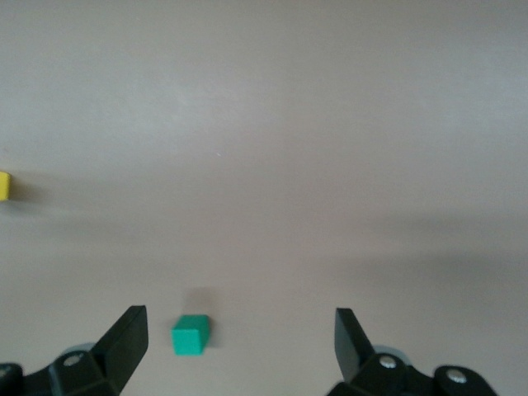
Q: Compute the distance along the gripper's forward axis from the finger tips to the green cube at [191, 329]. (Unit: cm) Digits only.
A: 35.5
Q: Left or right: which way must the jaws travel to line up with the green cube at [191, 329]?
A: left
